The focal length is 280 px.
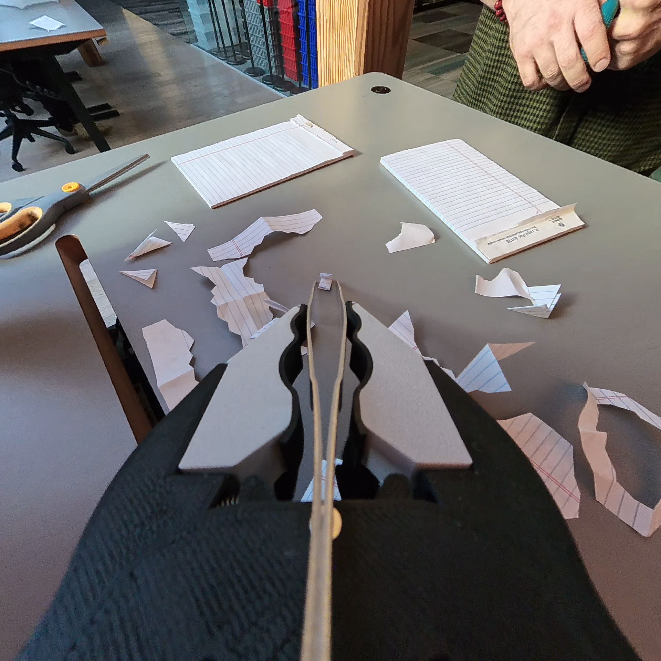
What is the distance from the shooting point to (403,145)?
1.266ft

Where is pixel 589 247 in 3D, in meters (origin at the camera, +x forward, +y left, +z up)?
(0.276, -0.258, 0.082)

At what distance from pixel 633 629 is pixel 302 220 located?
35.5 centimetres

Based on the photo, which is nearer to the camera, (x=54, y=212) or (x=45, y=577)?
(x=45, y=577)

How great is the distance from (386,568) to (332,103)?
0.586 meters

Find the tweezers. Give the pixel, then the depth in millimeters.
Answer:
(317,434), 78 millimeters

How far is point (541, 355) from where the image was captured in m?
0.213

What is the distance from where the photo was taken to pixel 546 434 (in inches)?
7.04

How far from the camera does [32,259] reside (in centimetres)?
26.5

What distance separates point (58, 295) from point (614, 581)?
42.7cm

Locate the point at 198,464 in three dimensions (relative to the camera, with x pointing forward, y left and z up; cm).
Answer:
(6.4, 3.0, -3.1)

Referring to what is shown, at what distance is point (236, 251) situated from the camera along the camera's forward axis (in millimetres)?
272

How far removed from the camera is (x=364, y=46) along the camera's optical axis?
643 mm

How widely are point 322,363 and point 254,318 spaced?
64 mm

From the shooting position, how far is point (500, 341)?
22.0 cm

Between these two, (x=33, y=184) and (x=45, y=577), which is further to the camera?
(x=33, y=184)

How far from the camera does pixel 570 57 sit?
333 millimetres

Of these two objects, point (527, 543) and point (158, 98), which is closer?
point (527, 543)
